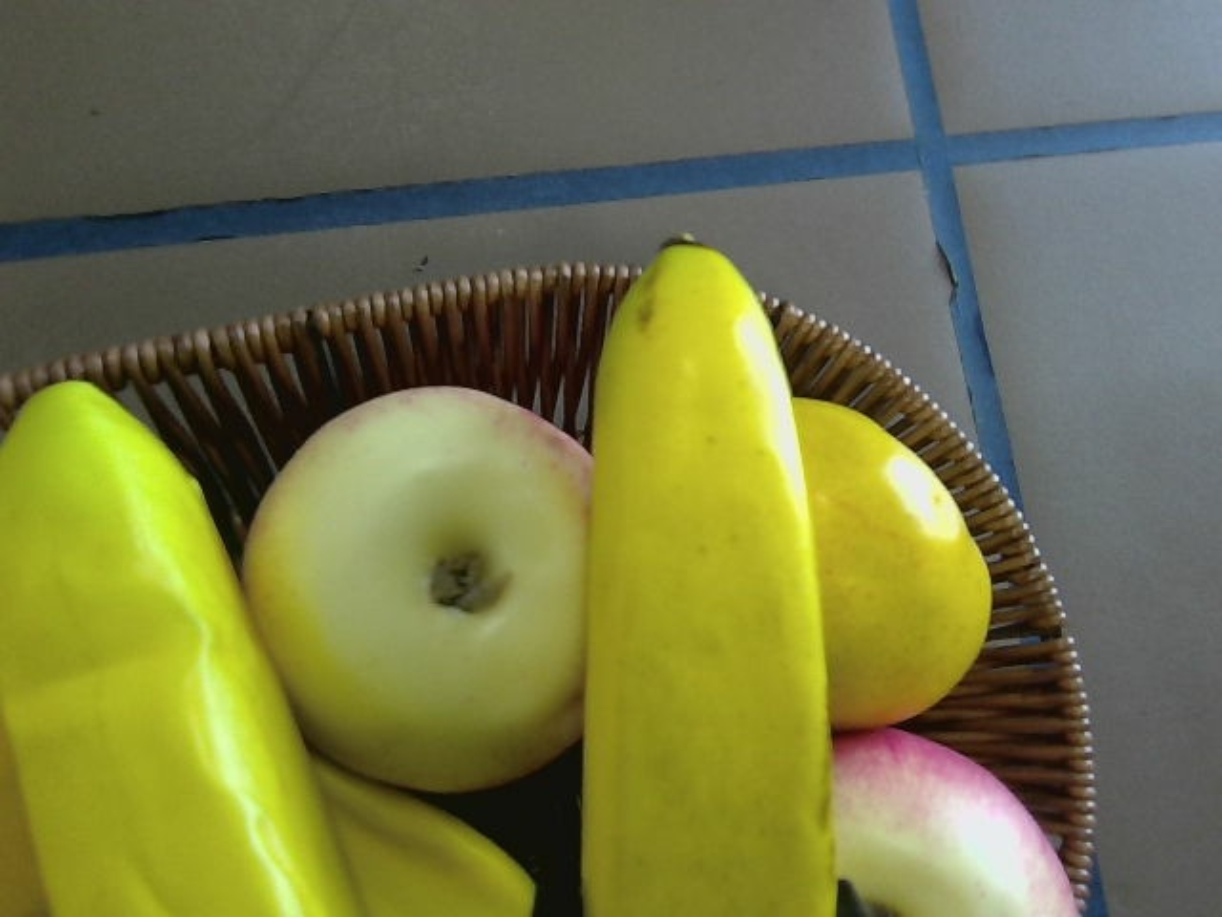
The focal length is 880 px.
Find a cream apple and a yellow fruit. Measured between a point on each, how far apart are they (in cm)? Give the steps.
Cream apple: at (413, 564), depth ≈ 14.6 cm
Yellow fruit: at (905, 587), depth ≈ 16.5 cm
Offset in the image plane ≈ 8.8 cm
Depth offset = 16.5 - 14.6 = 1.9 cm
Straight-line distance = sqrt(offset in the image plane^2 + depth offset^2) = sqrt(8.8^2 + 1.9^2) = 9.0 cm
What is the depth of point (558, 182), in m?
0.249
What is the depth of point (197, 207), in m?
0.230
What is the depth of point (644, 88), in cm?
25.8
